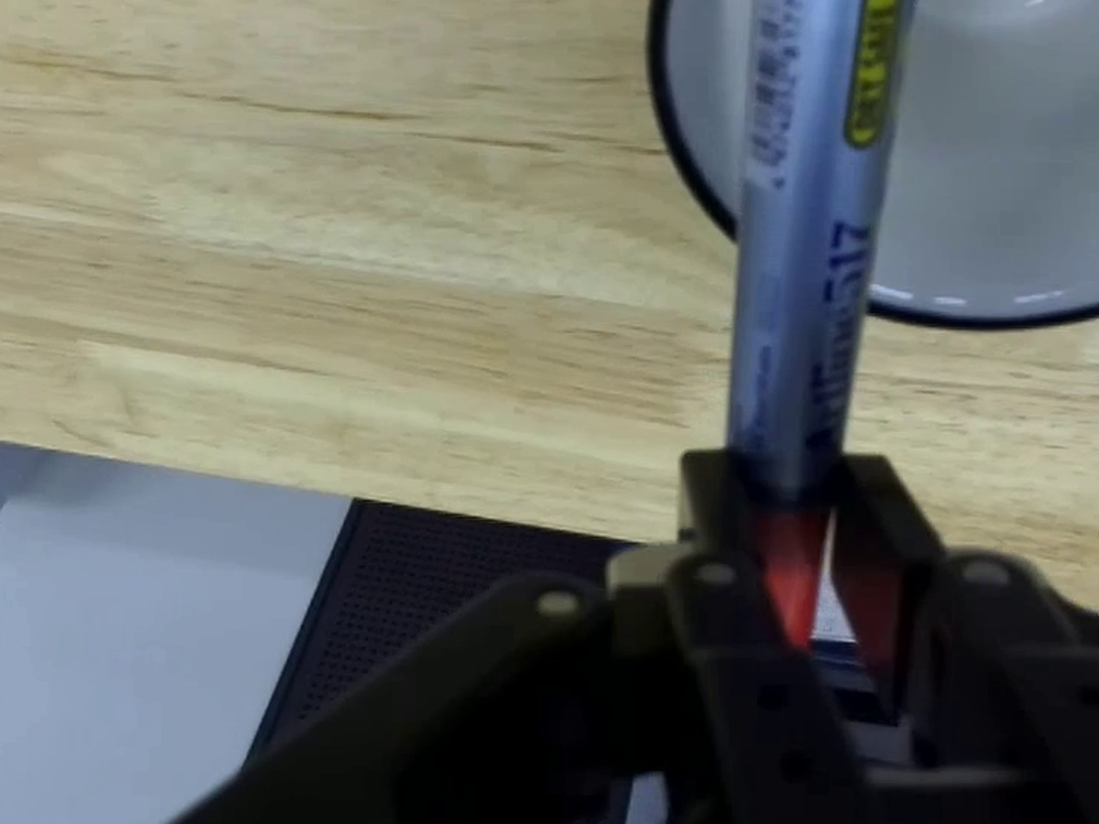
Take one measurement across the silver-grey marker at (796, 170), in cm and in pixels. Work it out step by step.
Real size ~ 1.7 cm
Endpoints: (746, 167), (886, 176)
Size in pixels = sqrt((886 - 746)**2 + (176 - 167)**2) = 140 px
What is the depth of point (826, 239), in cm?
13.9
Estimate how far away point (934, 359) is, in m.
0.312
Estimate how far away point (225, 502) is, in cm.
110.1
